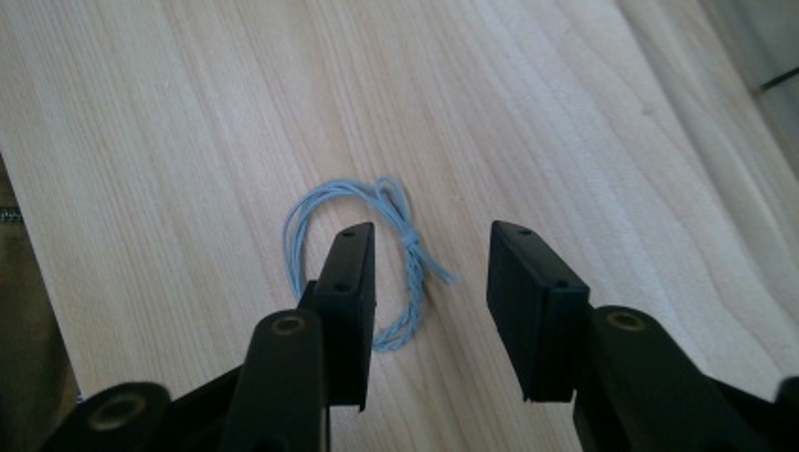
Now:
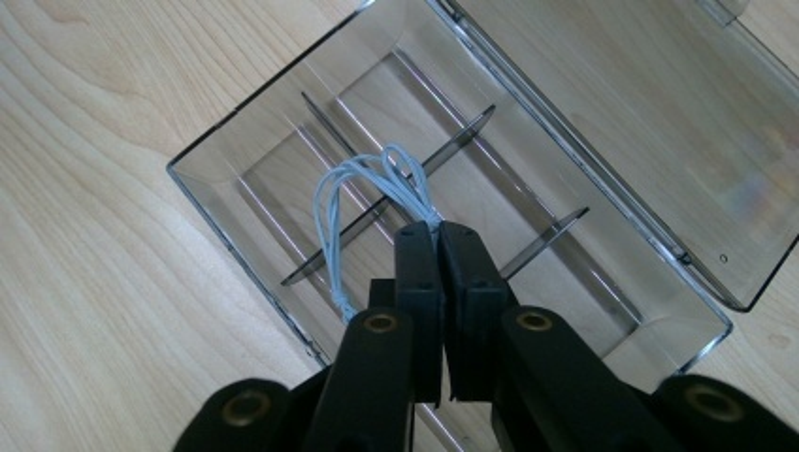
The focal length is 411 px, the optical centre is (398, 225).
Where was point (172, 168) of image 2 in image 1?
out of view
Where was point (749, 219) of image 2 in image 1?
out of view
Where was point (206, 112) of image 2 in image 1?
out of view
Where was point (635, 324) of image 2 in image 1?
out of view
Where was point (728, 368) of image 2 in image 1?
out of view
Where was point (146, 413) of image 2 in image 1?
[428, 76]
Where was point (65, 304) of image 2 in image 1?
out of view
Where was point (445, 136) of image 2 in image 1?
out of view
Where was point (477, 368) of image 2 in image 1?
on the gripper
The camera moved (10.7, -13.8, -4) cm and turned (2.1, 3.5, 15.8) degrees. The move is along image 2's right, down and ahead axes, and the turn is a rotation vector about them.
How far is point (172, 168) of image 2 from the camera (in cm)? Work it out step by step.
In image 1: out of view, so can't triangulate
Depth by eye ≈ 15.9 cm
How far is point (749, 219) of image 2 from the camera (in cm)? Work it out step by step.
In image 1: out of view, so can't triangulate
Depth by eye ≈ 19.5 cm
